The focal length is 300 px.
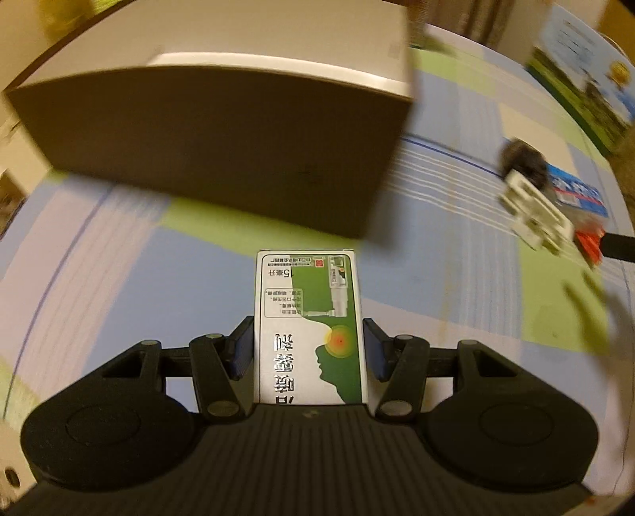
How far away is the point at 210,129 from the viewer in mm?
145

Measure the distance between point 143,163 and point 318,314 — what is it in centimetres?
16.4

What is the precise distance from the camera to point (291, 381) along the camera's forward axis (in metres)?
0.124

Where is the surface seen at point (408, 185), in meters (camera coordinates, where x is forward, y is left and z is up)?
(0.240, -0.084, 0.056)

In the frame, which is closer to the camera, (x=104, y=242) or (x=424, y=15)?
(x=104, y=242)

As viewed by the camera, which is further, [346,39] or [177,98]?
[346,39]

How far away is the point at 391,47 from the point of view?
27.5 cm

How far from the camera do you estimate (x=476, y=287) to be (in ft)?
0.654

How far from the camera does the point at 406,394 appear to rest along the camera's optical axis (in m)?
0.066

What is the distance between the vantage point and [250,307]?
0.595 ft

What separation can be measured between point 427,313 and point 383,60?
292 millimetres

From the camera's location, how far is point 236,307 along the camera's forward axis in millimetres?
180

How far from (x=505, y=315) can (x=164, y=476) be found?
23.4 centimetres

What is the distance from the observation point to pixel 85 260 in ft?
0.605

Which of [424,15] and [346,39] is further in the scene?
[424,15]

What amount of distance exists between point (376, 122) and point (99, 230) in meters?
0.220

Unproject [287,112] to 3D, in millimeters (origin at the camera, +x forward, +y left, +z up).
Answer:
(126, 10, 64)

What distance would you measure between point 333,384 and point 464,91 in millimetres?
411

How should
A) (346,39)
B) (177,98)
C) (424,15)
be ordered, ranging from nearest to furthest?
(177,98) < (346,39) < (424,15)

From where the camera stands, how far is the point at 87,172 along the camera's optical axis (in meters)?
0.215

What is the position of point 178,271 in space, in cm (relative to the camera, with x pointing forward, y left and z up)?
(18.8, 9.0, -1.4)

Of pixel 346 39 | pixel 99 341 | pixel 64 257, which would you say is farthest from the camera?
pixel 346 39

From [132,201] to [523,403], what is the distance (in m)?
0.269
